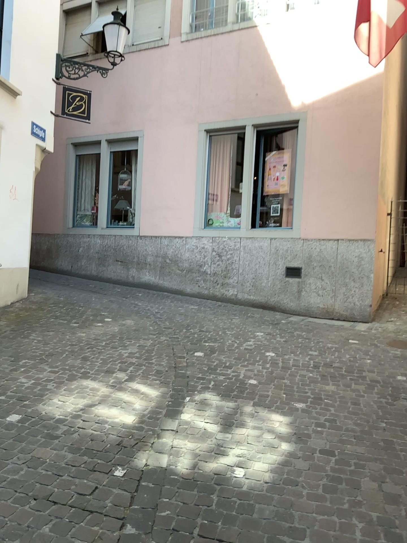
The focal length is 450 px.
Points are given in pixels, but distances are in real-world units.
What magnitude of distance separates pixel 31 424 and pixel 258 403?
1.64m

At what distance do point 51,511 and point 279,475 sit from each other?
1.19m

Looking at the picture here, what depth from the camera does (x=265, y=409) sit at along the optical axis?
133 inches

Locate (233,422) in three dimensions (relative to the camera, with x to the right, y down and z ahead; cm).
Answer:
(20, 106, 313)

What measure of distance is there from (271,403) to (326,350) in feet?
5.58

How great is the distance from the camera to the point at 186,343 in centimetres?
498

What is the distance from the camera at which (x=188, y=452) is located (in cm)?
269

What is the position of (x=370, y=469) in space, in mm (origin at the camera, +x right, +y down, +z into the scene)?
(953, 1137, 2570)

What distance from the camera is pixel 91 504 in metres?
2.15

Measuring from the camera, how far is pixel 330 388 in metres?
3.86

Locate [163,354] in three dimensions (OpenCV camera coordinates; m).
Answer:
(-0.42, 0.86, 4.58)

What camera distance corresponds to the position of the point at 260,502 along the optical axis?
2.21 m

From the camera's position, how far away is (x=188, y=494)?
89.4 inches

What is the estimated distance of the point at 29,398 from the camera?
10.9 ft

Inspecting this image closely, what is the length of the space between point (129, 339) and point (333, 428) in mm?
2577

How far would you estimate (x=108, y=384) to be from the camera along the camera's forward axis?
3701 mm
